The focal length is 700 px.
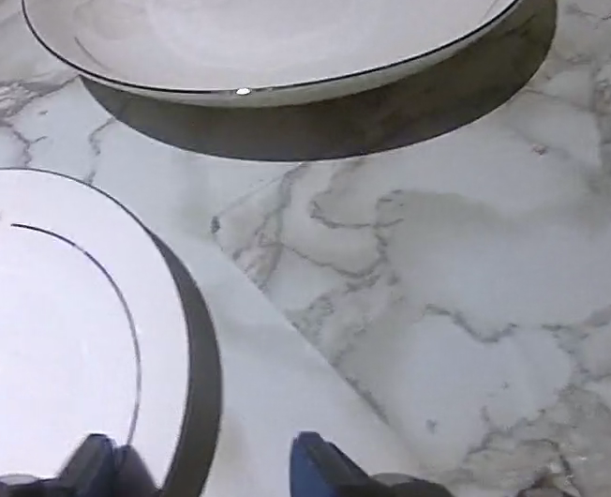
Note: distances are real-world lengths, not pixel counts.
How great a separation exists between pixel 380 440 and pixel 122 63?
0.522ft

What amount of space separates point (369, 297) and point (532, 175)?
0.070 meters

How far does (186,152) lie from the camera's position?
23.9 cm

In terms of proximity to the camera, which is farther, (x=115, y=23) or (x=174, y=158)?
(x=115, y=23)

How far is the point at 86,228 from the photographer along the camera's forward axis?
209mm

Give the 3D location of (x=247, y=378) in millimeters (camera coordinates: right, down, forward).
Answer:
(-16, 36, 191)

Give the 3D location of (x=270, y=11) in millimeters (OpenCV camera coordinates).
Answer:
(-12, -95, 269)

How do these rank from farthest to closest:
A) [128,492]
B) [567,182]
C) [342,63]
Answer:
[342,63], [567,182], [128,492]

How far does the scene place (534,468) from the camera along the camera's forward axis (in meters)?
0.170

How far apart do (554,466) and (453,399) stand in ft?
0.110

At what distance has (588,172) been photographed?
0.220m

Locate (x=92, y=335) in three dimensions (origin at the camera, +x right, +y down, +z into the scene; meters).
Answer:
(-0.061, 0.025, 0.192)

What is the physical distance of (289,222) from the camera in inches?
8.63

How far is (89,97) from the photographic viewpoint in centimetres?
26.0

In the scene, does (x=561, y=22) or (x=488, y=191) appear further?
(x=561, y=22)

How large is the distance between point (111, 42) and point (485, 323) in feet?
0.556

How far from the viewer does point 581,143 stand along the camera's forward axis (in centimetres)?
22.6

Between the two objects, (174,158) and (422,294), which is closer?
(422,294)

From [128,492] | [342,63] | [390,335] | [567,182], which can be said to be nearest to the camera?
[128,492]

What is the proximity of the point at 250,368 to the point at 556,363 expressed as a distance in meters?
0.086

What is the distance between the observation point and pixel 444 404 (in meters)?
0.182

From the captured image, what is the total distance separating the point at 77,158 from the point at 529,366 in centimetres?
16.9

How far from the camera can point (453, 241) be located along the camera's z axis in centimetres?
21.0
